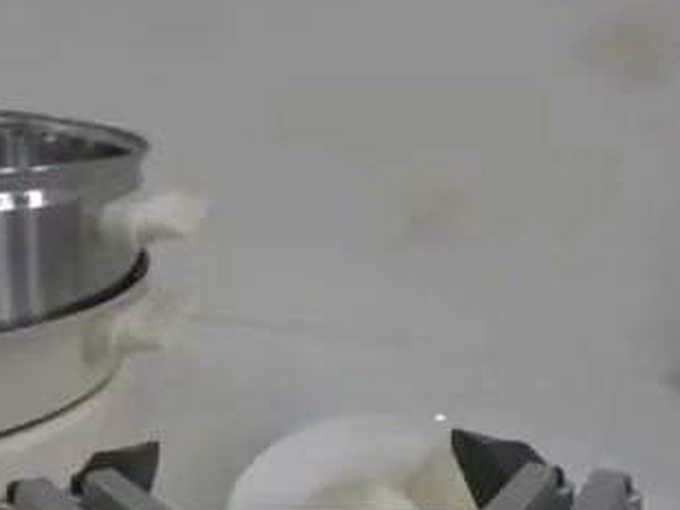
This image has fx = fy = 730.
- the spot at (113, 333) distance to camera (cm): 37.1
- the spot at (298, 278) depth (cm): 74.2
- more distant: the spot at (229, 445) or the spot at (425, 359): spot at (425, 359)
- measured distance the spot at (298, 278) to the spot at (179, 102) (cm): 21.1
